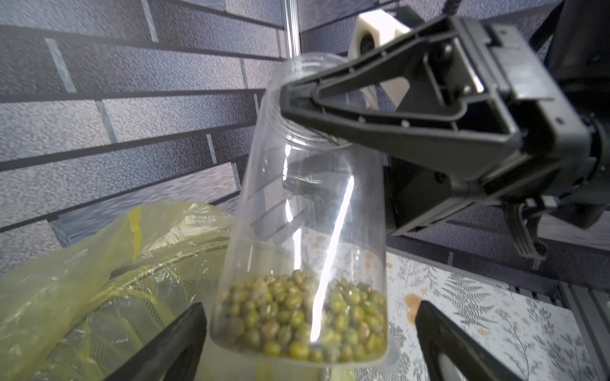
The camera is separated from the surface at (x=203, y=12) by 0.497 m.
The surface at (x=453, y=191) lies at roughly 0.096 m from the camera.
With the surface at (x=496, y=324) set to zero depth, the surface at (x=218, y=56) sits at 0.114 m.
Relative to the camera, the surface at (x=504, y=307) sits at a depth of 0.454 m.
